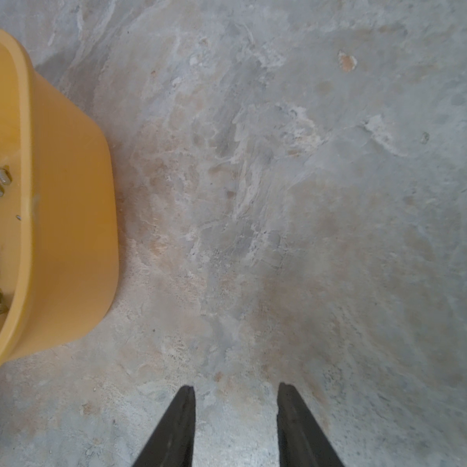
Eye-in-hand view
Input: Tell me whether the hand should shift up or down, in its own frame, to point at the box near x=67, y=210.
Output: up
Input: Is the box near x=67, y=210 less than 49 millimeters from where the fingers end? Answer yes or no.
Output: no
